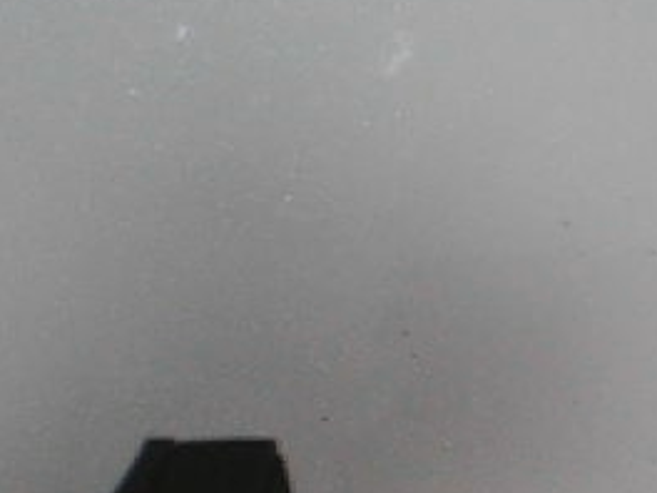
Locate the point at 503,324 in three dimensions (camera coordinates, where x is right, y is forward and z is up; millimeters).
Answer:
(47, 328, -21)

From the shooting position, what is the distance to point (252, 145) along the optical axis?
0.346 meters

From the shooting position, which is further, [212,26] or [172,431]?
[212,26]

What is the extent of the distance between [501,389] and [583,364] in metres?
0.023

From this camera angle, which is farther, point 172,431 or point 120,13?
point 120,13

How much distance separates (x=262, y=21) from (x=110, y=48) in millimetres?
43

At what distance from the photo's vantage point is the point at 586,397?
0.321 metres

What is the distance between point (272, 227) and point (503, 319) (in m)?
0.068

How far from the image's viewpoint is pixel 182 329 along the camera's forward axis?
0.336 meters

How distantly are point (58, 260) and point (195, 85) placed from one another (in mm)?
60

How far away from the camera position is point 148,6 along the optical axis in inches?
14.12

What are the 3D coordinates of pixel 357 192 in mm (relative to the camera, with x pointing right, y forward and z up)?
(8, 340, 15)

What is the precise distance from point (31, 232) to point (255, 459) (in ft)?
0.824

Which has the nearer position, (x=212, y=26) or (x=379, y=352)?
(x=379, y=352)

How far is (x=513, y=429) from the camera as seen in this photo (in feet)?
1.053

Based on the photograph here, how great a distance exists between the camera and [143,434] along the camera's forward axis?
33.0 cm

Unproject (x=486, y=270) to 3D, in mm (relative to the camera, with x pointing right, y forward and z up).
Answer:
(43, 332, -7)

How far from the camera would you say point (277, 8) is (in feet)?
1.165

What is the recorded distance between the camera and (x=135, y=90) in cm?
35.3

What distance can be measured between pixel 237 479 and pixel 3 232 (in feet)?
0.841

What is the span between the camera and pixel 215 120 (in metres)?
0.349
